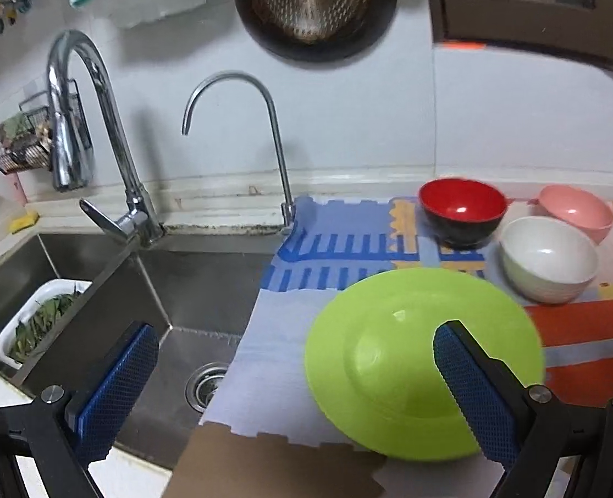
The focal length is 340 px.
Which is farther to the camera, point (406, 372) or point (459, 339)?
point (406, 372)

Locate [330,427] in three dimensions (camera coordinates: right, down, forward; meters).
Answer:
(0.020, 0.142, 0.242)

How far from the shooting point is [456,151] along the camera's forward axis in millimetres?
466

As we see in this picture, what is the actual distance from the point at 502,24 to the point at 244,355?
22.40 inches

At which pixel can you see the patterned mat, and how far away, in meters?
(354, 232), 0.469 meters

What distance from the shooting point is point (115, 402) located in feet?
0.25

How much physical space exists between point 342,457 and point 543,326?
23.5 centimetres

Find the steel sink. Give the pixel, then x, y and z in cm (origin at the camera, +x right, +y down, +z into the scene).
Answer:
(200, 287), at (-17.9, 6.6, 55.2)

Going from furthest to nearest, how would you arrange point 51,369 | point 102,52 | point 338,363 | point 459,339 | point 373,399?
point 102,52, point 51,369, point 338,363, point 373,399, point 459,339

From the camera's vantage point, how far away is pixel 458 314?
12.12 inches

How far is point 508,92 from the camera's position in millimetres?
393

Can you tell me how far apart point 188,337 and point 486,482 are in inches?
22.28

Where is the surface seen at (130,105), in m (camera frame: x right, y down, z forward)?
(-0.322, -0.258, 0.515)

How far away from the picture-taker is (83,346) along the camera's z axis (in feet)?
1.37

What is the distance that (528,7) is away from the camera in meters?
0.32

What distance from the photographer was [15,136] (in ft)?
1.70

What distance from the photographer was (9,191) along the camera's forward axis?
0.68 m

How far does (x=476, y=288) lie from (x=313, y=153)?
1.056ft

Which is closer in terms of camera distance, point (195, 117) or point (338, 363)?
point (338, 363)
